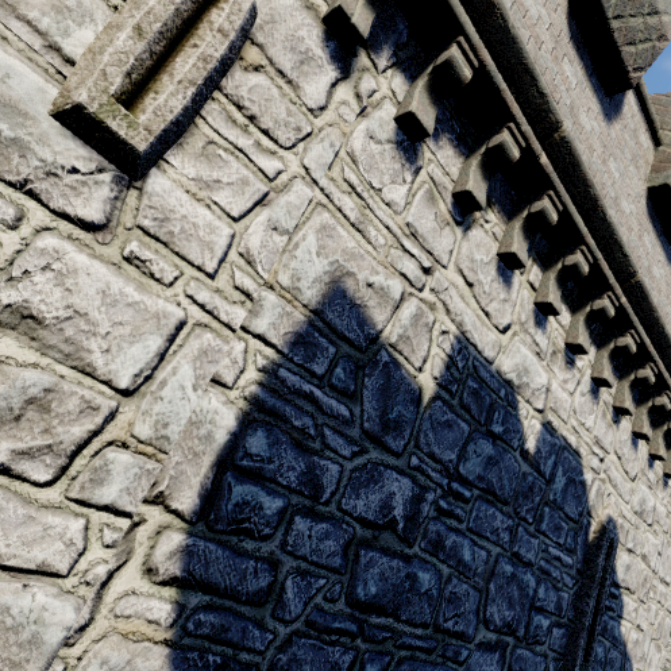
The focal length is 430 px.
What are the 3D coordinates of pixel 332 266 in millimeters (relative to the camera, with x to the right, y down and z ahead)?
(-36, -561, 3474)

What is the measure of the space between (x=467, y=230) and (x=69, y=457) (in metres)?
4.10

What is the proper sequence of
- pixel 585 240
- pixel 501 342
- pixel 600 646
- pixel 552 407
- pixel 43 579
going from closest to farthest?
1. pixel 43 579
2. pixel 501 342
3. pixel 585 240
4. pixel 552 407
5. pixel 600 646

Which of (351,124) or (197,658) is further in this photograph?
(351,124)

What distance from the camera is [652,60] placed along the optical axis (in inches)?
211

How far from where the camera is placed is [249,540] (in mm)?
3077

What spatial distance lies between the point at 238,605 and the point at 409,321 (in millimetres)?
2661

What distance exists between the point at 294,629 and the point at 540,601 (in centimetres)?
409

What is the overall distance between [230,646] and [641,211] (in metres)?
7.25

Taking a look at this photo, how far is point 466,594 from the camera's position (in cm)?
487

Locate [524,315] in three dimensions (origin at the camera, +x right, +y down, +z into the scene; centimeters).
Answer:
(226, -26, 547)

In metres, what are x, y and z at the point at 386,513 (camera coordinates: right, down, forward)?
(0.44, 1.59, 4.00)

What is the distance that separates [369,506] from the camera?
385 cm

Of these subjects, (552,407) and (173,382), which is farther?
(552,407)

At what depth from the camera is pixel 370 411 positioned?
12.5 feet

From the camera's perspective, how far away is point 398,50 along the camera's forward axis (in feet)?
12.7

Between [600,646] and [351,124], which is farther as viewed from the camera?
[600,646]

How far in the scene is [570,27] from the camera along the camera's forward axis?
488 cm

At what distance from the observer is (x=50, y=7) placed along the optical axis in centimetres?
210

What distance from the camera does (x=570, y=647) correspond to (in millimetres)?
6502

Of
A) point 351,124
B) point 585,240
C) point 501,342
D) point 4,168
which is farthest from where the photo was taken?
point 585,240

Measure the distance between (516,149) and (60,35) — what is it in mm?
4065

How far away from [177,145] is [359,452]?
2.75 m
